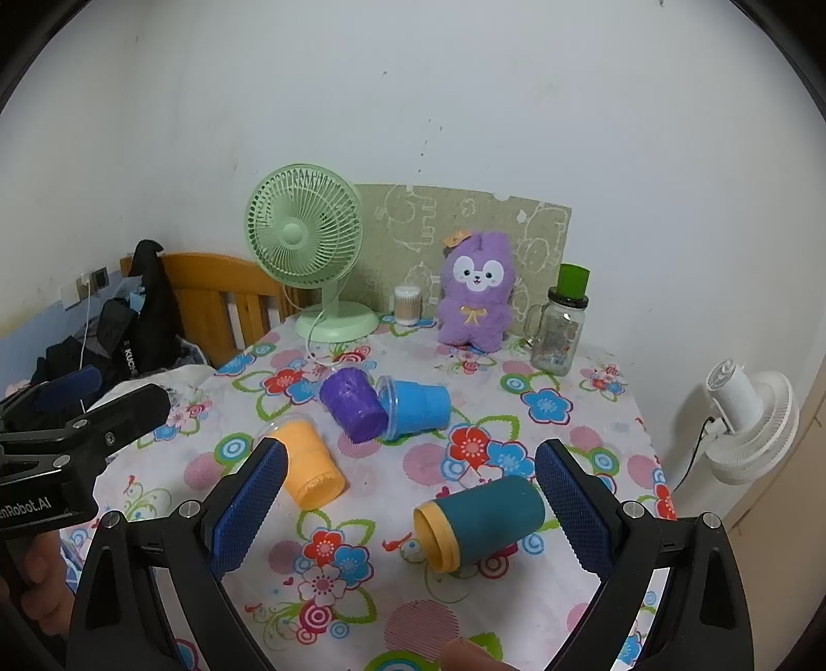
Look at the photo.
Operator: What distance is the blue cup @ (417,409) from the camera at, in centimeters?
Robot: 35.7 cm
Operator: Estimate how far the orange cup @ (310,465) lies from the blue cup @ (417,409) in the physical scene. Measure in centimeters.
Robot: 13.8 cm
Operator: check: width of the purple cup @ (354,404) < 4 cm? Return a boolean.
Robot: false
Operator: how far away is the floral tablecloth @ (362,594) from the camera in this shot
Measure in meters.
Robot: 0.208 m
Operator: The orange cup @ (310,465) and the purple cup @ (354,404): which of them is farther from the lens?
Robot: the purple cup
